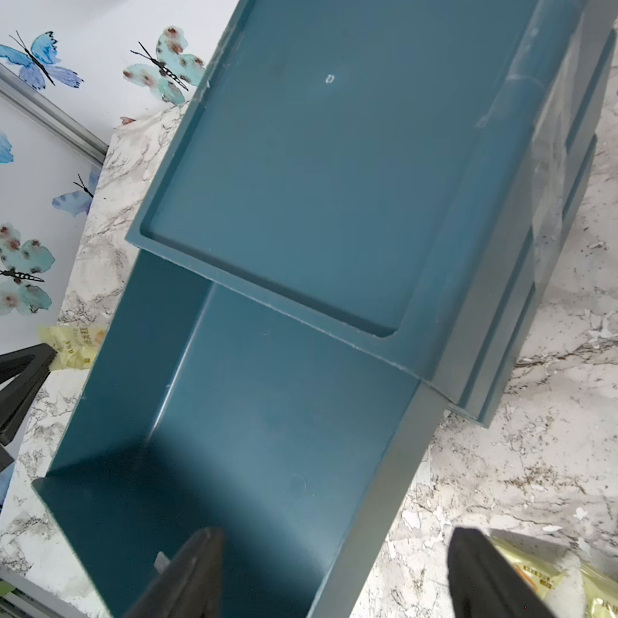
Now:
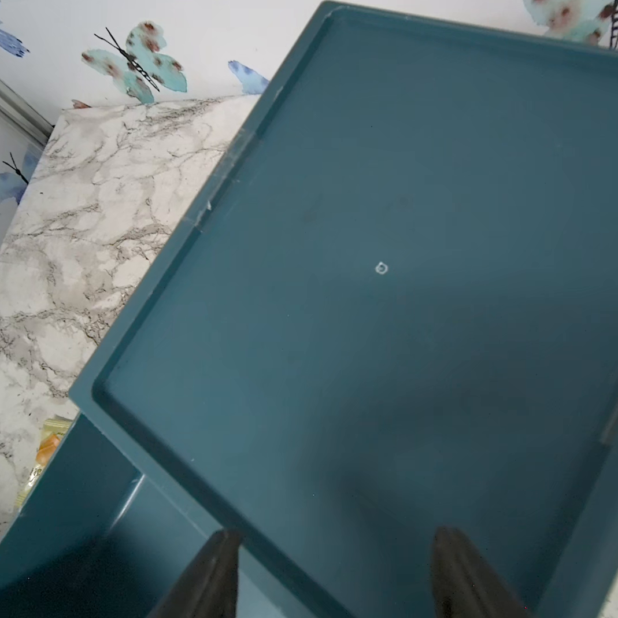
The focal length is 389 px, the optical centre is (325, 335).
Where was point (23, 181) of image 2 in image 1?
[90, 196]
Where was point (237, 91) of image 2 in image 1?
hidden
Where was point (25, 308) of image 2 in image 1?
[101, 291]
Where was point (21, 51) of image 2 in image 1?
[78, 82]
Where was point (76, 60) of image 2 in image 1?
[119, 79]
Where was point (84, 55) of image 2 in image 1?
[125, 72]
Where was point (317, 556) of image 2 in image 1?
[295, 272]
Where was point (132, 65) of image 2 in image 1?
[163, 71]
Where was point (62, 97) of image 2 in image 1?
[113, 117]
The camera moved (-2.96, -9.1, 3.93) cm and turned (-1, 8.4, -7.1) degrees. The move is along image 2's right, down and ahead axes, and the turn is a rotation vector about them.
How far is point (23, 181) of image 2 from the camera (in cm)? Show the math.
In image 1: (90, 196)
Lens distortion: small, but non-square pixels can throw off triangulation
Depth ~ 65.9 cm
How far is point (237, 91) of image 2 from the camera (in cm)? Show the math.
In image 1: hidden, so can't triangulate
Depth ~ 51.6 cm
